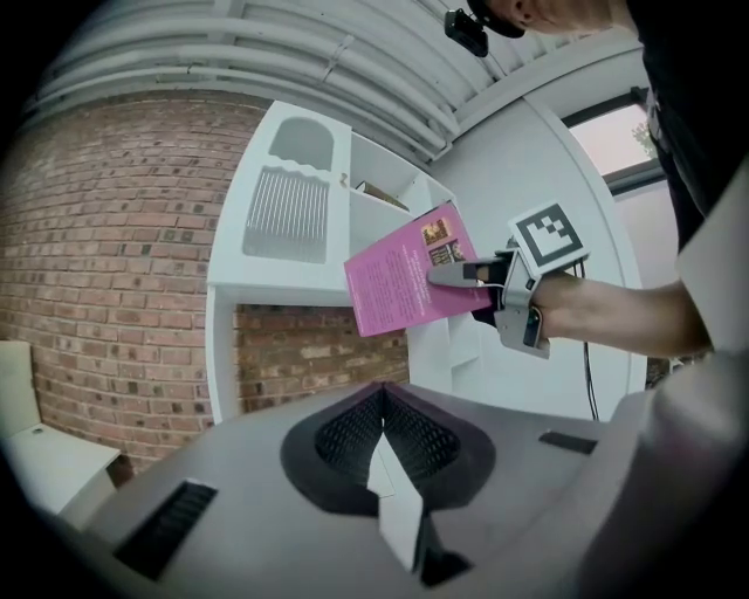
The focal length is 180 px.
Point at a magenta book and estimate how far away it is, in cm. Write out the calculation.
Pixel: (393, 296)
Endpoints: (397, 230), (426, 322)
Apparent size = sqrt((426 - 397)**2 + (322 - 230)**2) = 96 px
Physical size ~ 15.7 cm
Depth = focal length * physical size / apparent size = 180 * 15.7 / 96 = 29.4 cm
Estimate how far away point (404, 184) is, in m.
0.813
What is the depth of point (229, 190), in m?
0.280
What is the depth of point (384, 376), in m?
0.809
